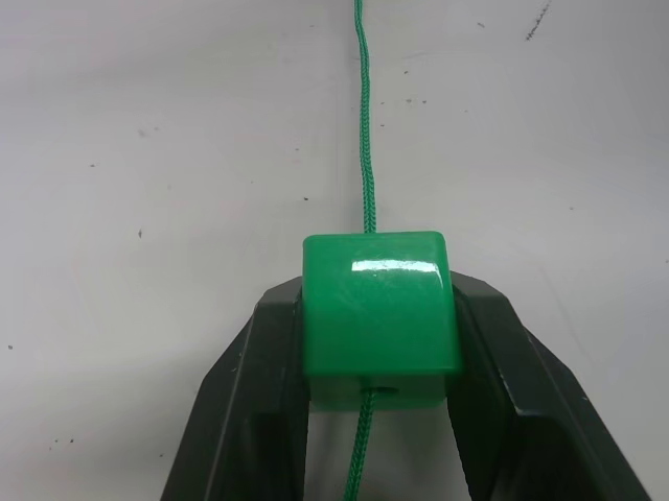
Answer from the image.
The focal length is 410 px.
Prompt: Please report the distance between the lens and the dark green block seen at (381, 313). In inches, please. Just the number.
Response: 2.9

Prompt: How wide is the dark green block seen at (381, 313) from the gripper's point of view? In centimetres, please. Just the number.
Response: 2.7

